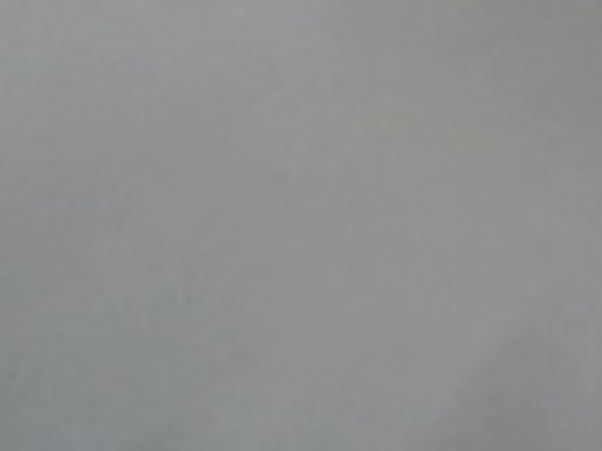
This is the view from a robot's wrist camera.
> Estimate depth: point (x=508, y=71).
[1] 10.4 inches
[2] 7.2 inches
[2] 7.2 inches
> Estimate depth: point (x=552, y=292).
[1] 6.0 inches
[2] 12.8 inches
[1] 6.0 inches
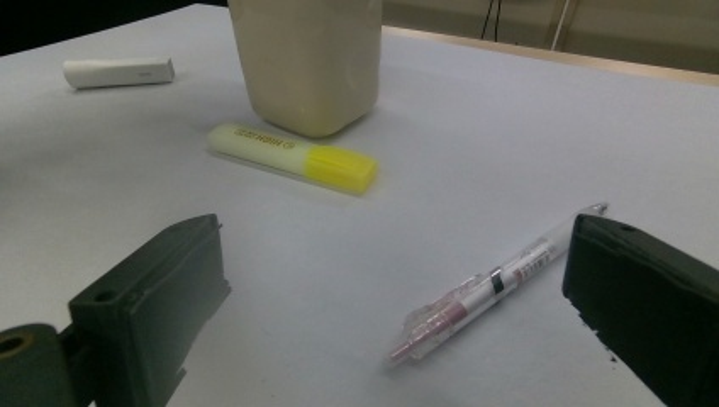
> Estimate depth: the pen at (x=496, y=282).
[1] 11.3 inches
[2] 6.2 inches
[3] 20.4 inches
[4] 37.0 inches
[2] 6.2 inches
> Estimate depth: the yellow highlighter at (x=292, y=156).
[1] 43.6 inches
[2] 15.2 inches
[3] 25.8 inches
[4] 9.0 inches
[4] 9.0 inches
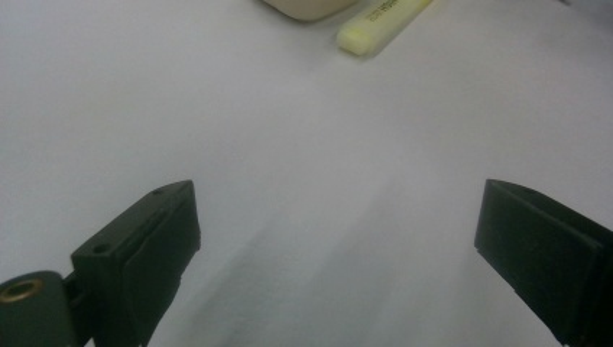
> Estimate depth: the highlighter at (x=383, y=22).
[1] 15.0 inches
[2] 8.0 inches
[2] 8.0 inches
> Estimate depth: point (x=279, y=135).
[1] 19.7 inches
[2] 6.5 inches
[3] 3.7 inches
[4] 11.3 inches
[2] 6.5 inches
